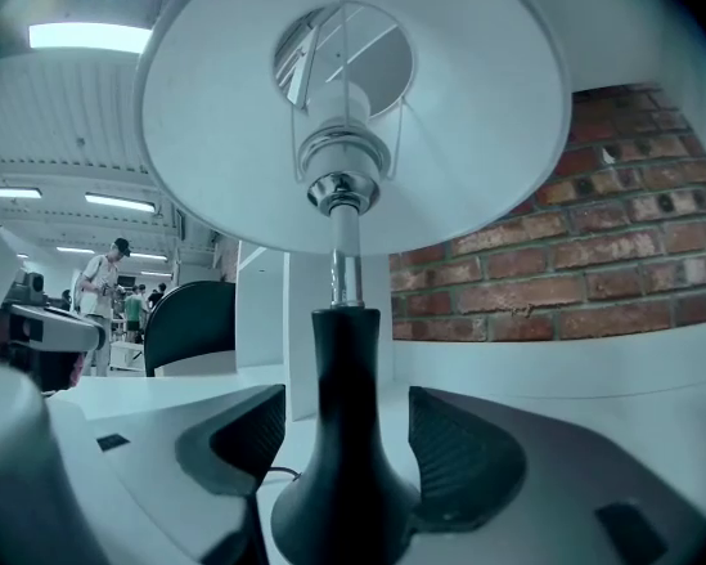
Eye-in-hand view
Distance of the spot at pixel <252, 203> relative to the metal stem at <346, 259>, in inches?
3.2 in
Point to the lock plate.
Lock plate not found
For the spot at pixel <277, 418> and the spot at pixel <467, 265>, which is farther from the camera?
The spot at pixel <467, 265>
